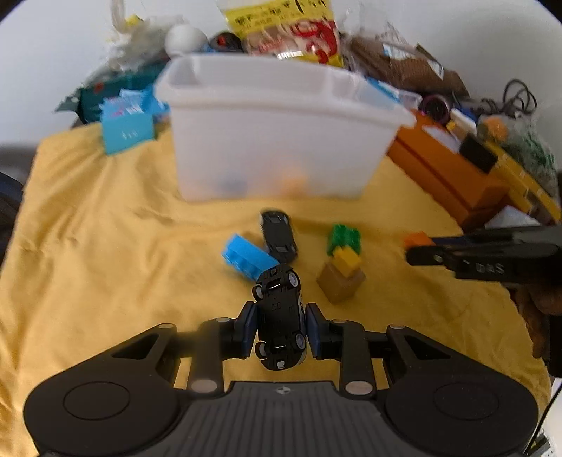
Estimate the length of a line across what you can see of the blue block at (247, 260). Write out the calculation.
Real size ≈ 2.9 cm
Edges: (239, 273), (257, 246)
Size in pixels = √((257 - 239)² + (273 - 246)²) = 32 px
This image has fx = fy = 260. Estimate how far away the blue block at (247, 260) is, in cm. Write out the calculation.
Distance = focal length · real size / size in pixels = 260 · 2.9 / 32 = 23.6 cm
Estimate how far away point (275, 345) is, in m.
0.133
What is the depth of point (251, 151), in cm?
25.2
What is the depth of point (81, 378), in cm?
5.1
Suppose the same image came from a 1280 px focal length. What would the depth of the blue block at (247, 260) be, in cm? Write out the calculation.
Distance = focal length · real size / size in pixels = 1280 · 2.9 / 32 = 116.0 cm
